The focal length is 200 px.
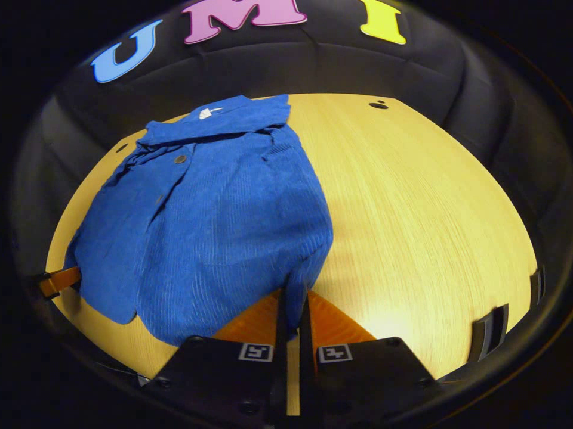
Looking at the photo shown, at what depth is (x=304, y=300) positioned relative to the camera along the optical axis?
123mm

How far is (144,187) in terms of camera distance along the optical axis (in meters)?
0.241

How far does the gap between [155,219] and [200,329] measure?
0.507 feet

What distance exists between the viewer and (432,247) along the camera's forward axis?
15.7cm

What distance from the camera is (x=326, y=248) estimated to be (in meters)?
0.159

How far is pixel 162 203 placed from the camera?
0.211 m

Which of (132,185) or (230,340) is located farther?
(132,185)

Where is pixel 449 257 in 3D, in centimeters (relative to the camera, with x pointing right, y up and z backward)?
(17.6, -5.1, -14.6)

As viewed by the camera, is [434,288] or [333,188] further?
[333,188]

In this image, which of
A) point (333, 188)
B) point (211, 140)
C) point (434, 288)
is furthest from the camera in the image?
point (211, 140)

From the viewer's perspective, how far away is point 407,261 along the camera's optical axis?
0.503 feet

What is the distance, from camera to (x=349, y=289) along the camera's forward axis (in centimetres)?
14.7

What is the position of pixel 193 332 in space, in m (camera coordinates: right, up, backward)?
(-0.080, -0.111, -0.117)

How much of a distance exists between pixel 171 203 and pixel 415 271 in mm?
294

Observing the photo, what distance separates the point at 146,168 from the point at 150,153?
2.43 inches

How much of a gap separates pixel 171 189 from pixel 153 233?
3.27 inches

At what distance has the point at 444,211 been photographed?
182 millimetres

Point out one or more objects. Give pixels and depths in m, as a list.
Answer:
- small white tag [208,112]: 0.455 m
